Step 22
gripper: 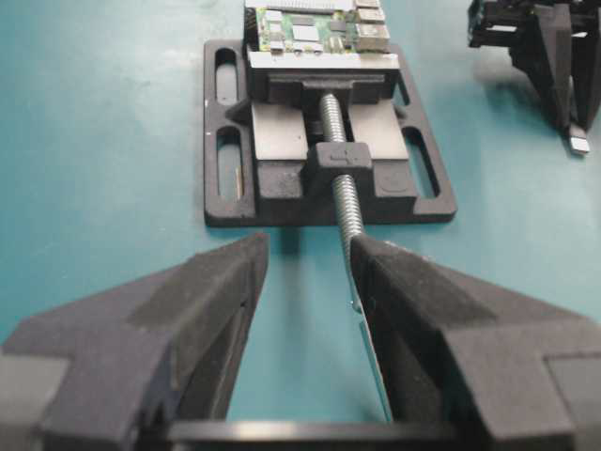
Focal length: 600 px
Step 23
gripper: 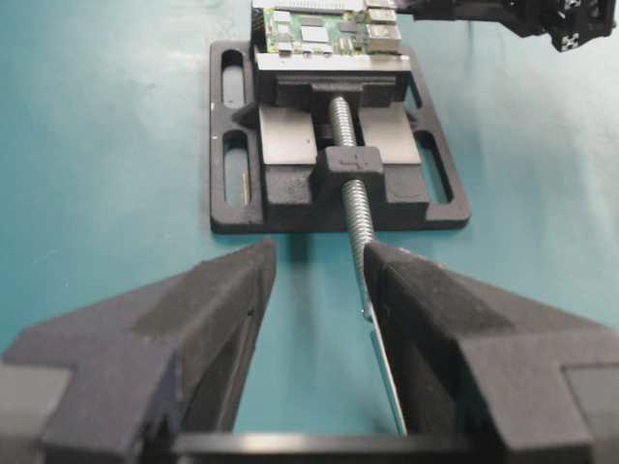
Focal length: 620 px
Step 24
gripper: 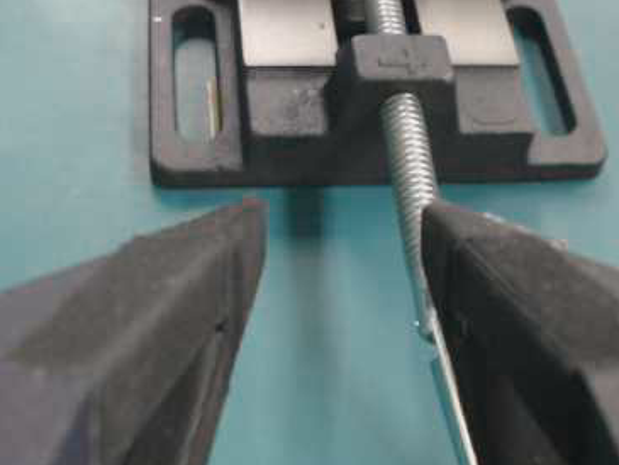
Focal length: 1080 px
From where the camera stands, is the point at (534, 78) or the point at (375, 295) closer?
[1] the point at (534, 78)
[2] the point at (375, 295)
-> 2
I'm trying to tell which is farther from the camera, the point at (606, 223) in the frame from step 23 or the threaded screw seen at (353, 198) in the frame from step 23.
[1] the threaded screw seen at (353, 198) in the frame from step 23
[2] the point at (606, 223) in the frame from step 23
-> 2
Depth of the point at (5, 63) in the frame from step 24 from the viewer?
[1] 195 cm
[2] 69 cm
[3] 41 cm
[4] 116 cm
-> 3
